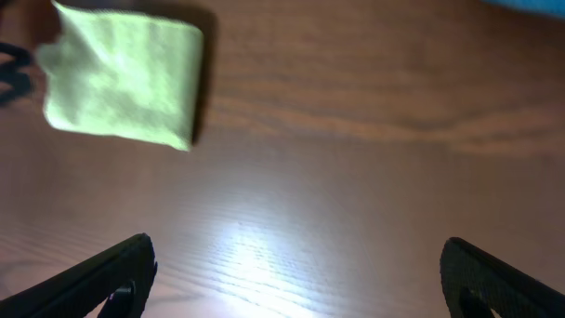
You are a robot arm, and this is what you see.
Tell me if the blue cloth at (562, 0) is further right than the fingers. Yep.
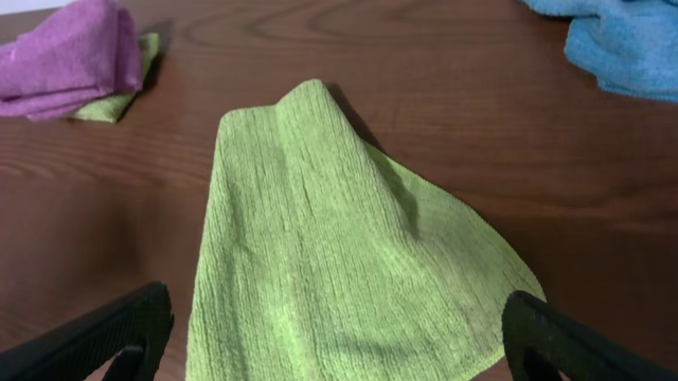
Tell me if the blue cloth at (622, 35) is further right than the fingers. Yep.
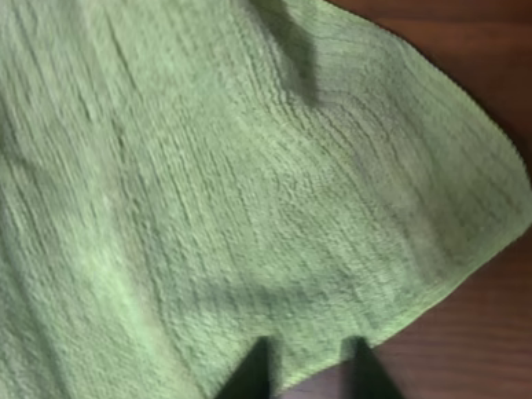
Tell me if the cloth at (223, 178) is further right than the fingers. Nope.
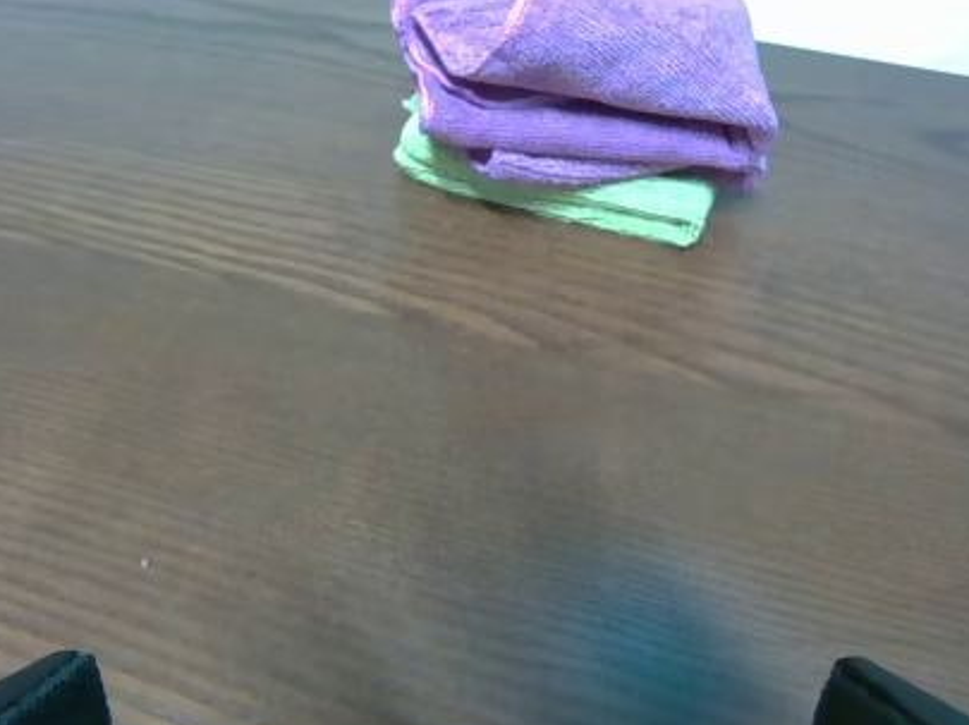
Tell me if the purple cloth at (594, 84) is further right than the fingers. Yep.
